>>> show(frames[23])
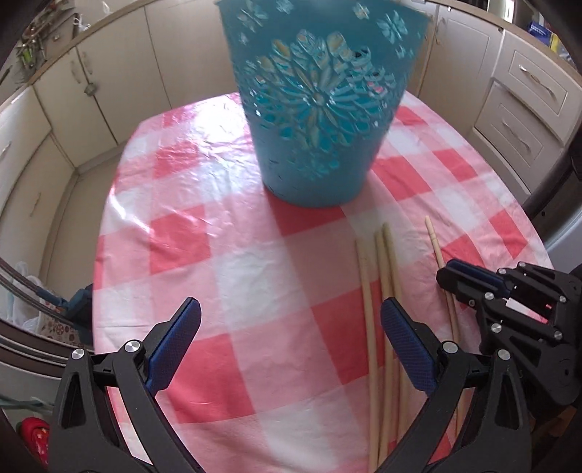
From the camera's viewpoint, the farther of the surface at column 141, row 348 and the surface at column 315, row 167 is the surface at column 315, row 167.
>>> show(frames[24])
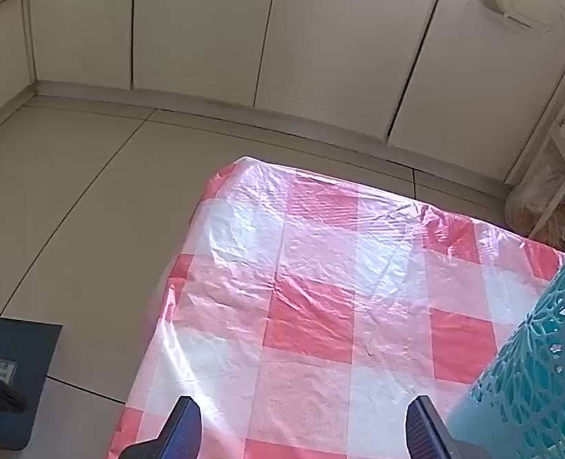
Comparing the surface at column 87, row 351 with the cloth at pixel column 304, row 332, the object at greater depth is the surface at column 87, row 351.
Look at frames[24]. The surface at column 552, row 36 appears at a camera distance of 79.7 centimeters.
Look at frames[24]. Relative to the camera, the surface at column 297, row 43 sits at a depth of 99.6 centimeters.
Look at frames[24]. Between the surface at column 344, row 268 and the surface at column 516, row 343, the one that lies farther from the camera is the surface at column 344, row 268.
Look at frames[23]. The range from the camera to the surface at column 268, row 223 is 17.6 centimeters.
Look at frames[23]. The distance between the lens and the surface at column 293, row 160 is 14.1 centimeters.
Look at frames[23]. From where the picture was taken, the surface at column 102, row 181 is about 83.7 centimeters away.
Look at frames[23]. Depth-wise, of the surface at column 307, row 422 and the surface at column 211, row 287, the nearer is the surface at column 307, row 422.
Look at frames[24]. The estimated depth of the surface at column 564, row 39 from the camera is 78.9 centimeters.
